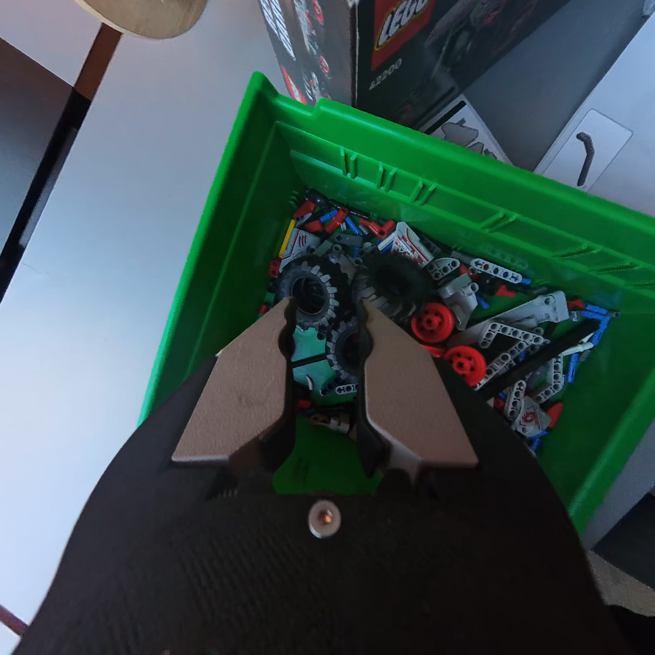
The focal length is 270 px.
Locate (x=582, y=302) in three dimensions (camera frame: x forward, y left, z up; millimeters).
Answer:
(214, -199, 20)

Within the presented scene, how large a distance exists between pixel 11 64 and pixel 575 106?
468 mm

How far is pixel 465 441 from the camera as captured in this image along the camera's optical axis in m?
0.067

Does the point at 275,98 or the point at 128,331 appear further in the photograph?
the point at 128,331

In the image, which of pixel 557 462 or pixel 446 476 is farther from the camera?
pixel 557 462

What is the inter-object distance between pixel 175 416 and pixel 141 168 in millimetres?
265

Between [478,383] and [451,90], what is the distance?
0.708 ft

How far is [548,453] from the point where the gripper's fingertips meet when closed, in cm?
22.1

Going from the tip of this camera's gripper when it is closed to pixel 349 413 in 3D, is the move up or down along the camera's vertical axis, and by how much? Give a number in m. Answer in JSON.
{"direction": "down", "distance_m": 0.090}

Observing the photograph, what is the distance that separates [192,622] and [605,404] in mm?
265

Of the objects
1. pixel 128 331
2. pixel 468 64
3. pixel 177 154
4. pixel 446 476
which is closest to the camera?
pixel 446 476

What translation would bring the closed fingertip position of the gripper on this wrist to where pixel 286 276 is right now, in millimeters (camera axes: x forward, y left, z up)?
(49, 30, 22)

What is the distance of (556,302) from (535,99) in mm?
152

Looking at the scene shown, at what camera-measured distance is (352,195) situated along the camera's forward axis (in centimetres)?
20.2

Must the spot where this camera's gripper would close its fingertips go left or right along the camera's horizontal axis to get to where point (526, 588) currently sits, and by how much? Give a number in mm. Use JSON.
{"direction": "right", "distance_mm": 31}

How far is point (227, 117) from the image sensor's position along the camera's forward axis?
23.0 cm

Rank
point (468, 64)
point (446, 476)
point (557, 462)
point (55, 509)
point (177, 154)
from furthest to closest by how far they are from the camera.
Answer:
point (55, 509), point (177, 154), point (557, 462), point (468, 64), point (446, 476)

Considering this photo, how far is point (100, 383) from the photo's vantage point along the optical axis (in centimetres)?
27.0

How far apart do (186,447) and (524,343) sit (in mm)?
243

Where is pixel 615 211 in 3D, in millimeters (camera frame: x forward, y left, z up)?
(120, -126, 51)

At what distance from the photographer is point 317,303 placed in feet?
0.707

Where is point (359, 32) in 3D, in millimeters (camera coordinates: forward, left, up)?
(99, -11, 106)

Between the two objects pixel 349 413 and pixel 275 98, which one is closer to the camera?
pixel 275 98

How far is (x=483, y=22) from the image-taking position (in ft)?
0.468

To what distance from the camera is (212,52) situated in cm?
22.5

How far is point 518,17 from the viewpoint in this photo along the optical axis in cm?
16.4

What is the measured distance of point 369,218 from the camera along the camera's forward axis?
0.737 ft
